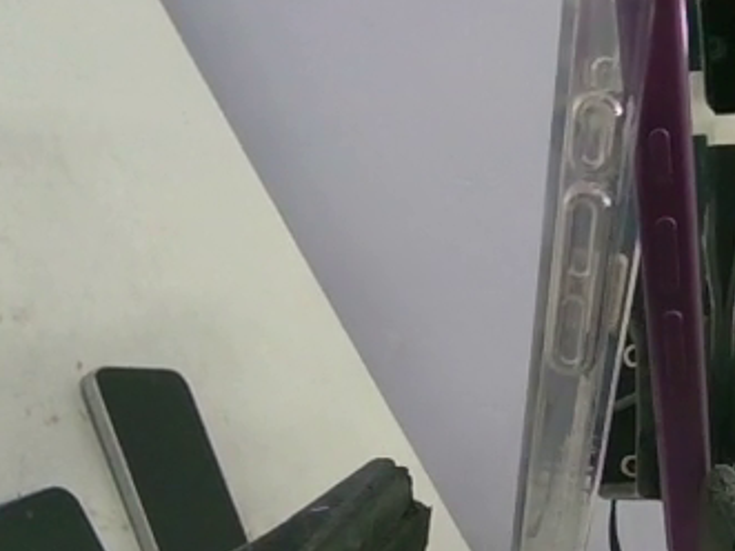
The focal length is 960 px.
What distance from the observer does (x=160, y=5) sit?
825mm

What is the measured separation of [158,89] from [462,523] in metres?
0.42

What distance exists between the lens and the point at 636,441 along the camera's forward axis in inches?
9.52

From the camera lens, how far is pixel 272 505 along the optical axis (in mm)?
590

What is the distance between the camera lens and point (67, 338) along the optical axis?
0.52 metres

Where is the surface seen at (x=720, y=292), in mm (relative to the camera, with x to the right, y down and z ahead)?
(94, 4, 245)

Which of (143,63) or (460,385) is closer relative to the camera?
(143,63)

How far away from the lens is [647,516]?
2.543 ft

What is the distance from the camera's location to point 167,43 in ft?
2.62

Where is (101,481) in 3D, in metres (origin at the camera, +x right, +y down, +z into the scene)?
(-0.123, 0.099, 0.487)

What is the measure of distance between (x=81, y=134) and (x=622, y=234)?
1.775 ft

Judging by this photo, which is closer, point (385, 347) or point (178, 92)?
point (178, 92)

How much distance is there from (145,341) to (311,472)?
143mm

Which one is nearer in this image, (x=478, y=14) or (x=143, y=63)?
(x=143, y=63)

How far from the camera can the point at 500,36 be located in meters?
0.80

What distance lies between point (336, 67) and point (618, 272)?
724 millimetres

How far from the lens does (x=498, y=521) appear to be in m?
0.83

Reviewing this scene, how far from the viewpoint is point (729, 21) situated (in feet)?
0.89

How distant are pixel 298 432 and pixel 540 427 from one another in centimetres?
51.7

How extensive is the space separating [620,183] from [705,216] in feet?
0.45

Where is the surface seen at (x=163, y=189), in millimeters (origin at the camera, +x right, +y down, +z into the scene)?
(-127, -54, 680)
